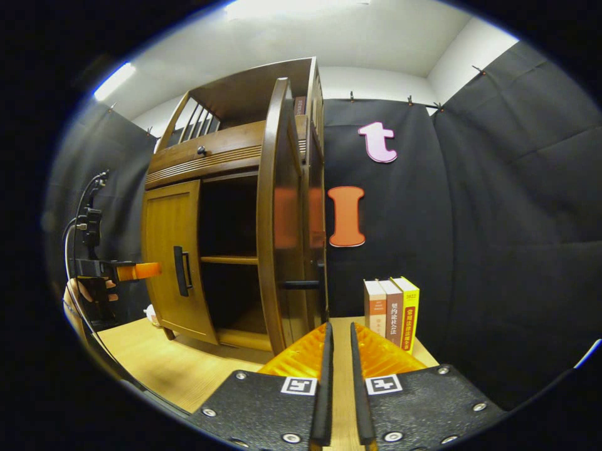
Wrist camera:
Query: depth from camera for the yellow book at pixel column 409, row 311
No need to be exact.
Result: About 41 cm.
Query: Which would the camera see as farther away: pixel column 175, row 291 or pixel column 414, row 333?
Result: Pixel column 175, row 291.
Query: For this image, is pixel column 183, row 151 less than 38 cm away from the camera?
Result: No.
